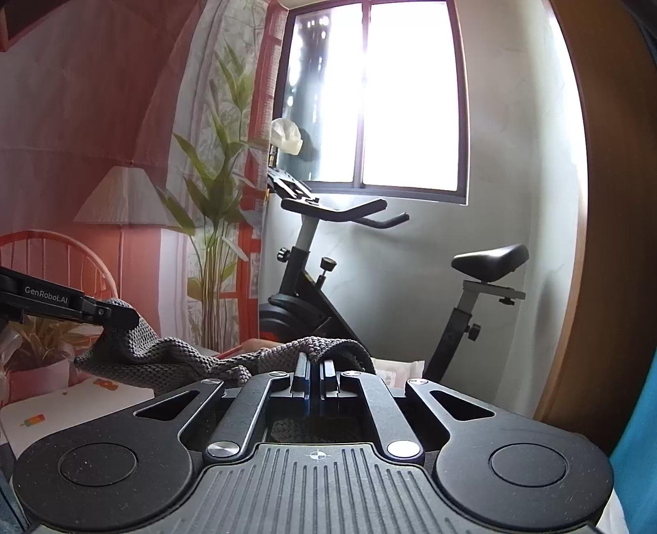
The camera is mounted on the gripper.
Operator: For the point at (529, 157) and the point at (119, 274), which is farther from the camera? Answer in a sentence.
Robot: Of the point at (529, 157) and the point at (119, 274), the more remote from the camera is the point at (529, 157).
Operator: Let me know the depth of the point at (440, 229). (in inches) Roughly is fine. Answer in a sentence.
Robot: The distance from the camera to the point at (440, 229) is 43 in.
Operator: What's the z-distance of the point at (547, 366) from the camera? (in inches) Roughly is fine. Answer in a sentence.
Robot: Looking through the camera, the point at (547, 366) is about 22 in away.
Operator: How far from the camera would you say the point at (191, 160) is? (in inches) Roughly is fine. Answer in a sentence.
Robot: The point at (191, 160) has a depth from the camera of 26 in.
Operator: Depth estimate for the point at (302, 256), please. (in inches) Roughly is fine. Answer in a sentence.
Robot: The photo places the point at (302, 256) at a depth of 42 in.
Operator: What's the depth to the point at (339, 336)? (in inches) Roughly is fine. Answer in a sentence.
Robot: By my estimate, the point at (339, 336) is 40 in from the camera.
